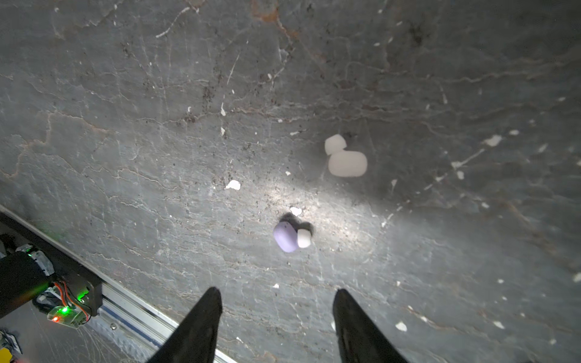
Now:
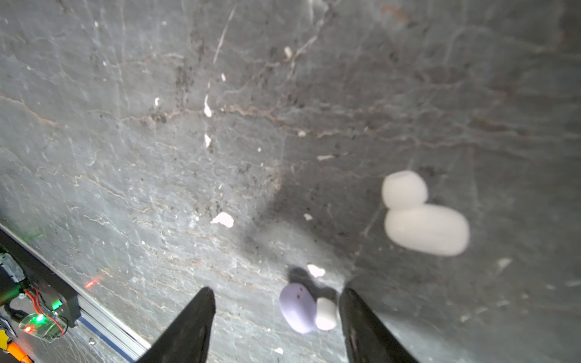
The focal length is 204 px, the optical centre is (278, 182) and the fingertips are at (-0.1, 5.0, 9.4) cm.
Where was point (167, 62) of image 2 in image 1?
[198, 84]
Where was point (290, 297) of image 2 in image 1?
[280, 228]
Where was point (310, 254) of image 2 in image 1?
[291, 200]
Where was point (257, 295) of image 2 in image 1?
[258, 241]
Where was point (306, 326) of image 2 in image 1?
[292, 247]
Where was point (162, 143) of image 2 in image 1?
[191, 136]
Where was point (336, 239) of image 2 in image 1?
[306, 185]
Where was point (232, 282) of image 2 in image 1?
[239, 234]
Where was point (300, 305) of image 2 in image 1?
[286, 232]
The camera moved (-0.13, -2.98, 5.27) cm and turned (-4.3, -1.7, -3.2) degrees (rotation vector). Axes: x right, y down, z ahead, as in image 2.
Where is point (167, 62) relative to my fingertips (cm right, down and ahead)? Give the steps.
Same point in image 1: (198, 84)
Lens distortion: small
With the camera's turn undone = (198, 84) rotated by (4.3, 1.7, 3.2) degrees = (208, 61)
Disparity in x = 208 − 167 = 41 px
Pixels from centre = 208 − 278 = -70 px
Depth = (focal length × move right − pixels from centre × move ahead) ÷ disparity = (204 × (-0.13) − (-70) × 5.27) ÷ 41 = (-26.52 − (-368.9)) ÷ 41 = 342.38 ÷ 41 = 8.4 cm
Right of the camera ≈ -4.5 cm
Down from the camera ≈ -4.6 cm
From the fingertips = (right, down, depth) − fingertips = (-4.5, -4.6, 8.4) − (-0.1, 5.0, 9.4) = (-4.4, -9.6, -1.0) cm
Would closing now pinch that exact spot? no
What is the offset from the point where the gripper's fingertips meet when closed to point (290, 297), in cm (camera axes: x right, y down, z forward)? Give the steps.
Same point in image 1: (280, 228)
Lens distortion: small
With the camera's turn undone = (280, 228) rotated by (4.3, 1.7, 3.2) degrees = (284, 212)
Disparity in y = 212 − 297 = -85 px
Pixels from centre = 212 − 182 = 30 px
Depth = (focal length × move down − pixels from centre × move ahead) ÷ disparity = (204 × (-2.98) − 30 × 5.27) ÷ (-85) = (-607.92 − 158.1) ÷ (-85) = -766.02 ÷ (-85) = 9.0 cm
Right of the camera ≈ 0.5 cm
Down from the camera ≈ 4.8 cm
From the fingertips = (right, down, depth) − fingertips = (0.5, 4.8, 9.0) − (-0.1, 5.0, 9.4) = (0.6, -0.2, -0.4) cm
Would closing now pinch that exact spot? yes
